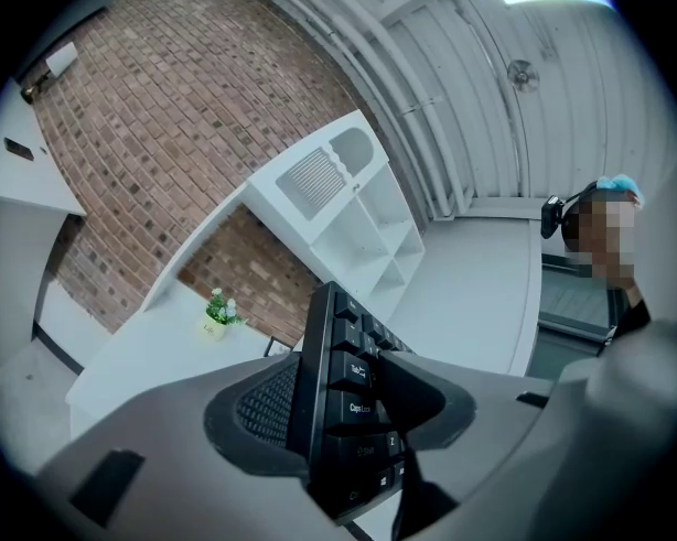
The z-distance from the camera to the point at (376, 400) is 10.1 centimetres.
The camera sees the point at (261, 289) at a depth of 81.4 centimetres.
The point at (281, 329) sits 91.2 centimetres from the camera.
The direct distance between the point at (246, 343) and the point at (418, 218) works out to 181.8 centimetres.
The point at (246, 343) is at a depth of 70.9 centimetres.
The depth of the point at (264, 250) is 79.3 centimetres.
